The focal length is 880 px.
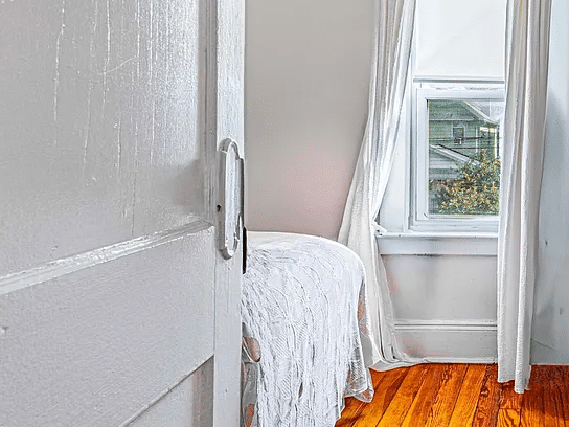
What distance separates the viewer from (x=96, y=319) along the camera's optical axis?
2.55 ft

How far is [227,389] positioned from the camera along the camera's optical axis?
1.15m

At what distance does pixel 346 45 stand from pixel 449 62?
1.65 ft

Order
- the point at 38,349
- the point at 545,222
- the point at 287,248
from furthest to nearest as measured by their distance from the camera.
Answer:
the point at 545,222
the point at 287,248
the point at 38,349

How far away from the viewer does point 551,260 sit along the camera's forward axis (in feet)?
12.9

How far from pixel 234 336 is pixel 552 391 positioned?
2.72 metres

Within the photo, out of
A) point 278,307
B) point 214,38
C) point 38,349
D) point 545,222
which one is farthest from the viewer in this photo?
point 545,222

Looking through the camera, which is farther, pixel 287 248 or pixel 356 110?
pixel 356 110

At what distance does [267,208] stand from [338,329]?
1.17 meters

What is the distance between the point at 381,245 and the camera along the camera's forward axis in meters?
4.11

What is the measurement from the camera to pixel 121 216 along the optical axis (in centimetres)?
84

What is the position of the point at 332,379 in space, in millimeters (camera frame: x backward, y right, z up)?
(-3080, 168, -561)

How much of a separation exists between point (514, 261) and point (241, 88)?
2.81m

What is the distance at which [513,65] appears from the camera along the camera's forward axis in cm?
374

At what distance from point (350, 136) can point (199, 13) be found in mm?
3102

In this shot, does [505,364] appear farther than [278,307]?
Yes

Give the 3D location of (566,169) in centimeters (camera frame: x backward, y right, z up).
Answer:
(-387, 127, 19)

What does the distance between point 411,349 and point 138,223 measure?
340 centimetres

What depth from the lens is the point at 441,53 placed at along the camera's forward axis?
4.10 meters

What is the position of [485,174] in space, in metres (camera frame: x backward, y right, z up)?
(-4.13, 0.96, 0.18)

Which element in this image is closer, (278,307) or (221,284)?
(221,284)

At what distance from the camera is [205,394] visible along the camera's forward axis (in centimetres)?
107

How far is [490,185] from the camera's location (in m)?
4.12
